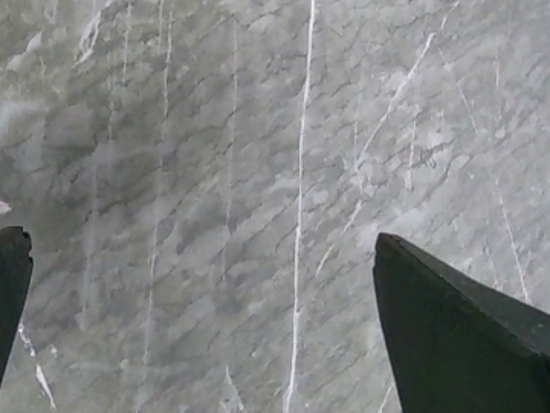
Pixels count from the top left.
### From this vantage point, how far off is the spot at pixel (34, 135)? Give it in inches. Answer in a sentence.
The distance between the camera and the spot at pixel (34, 135) comes out to 8.9 inches.

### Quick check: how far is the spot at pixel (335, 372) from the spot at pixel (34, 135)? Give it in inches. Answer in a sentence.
The segment joining the spot at pixel (335, 372) and the spot at pixel (34, 135) has a length of 7.6 inches.

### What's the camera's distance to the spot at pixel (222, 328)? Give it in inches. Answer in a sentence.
The spot at pixel (222, 328) sits 11.0 inches from the camera.

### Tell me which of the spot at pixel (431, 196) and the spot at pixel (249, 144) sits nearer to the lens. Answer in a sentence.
Comparing the spot at pixel (431, 196) with the spot at pixel (249, 144), the nearer to the camera is the spot at pixel (249, 144).

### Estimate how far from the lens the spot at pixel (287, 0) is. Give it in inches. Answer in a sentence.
Relative to the camera, the spot at pixel (287, 0) sits at a depth of 11.3 inches.

